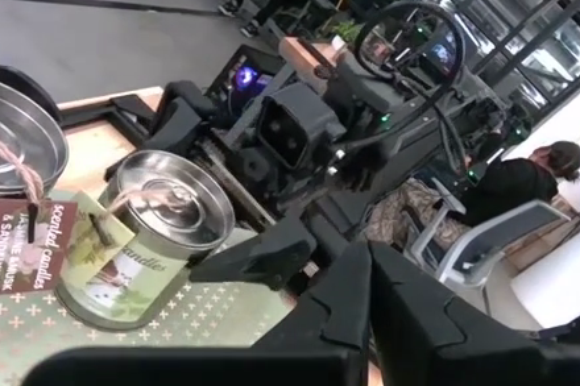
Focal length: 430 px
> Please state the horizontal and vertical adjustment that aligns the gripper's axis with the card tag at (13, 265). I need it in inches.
Needs 6.5 in left and 2.0 in down to point at the card tag at (13, 265).
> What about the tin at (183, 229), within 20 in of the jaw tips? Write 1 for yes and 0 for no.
1
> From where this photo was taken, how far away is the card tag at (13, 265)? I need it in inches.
Depth: 8.1 in.
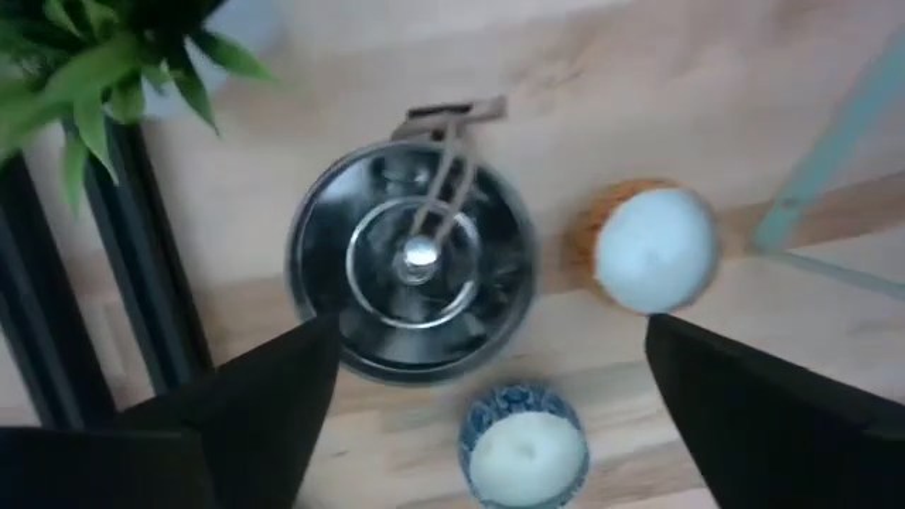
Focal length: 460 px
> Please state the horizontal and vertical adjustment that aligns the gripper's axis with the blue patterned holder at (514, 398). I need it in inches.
Needs 0.8 in right and 3.8 in down to point at the blue patterned holder.
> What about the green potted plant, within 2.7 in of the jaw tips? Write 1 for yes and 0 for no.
0
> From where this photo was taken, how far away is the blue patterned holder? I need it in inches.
Depth: 9.5 in.
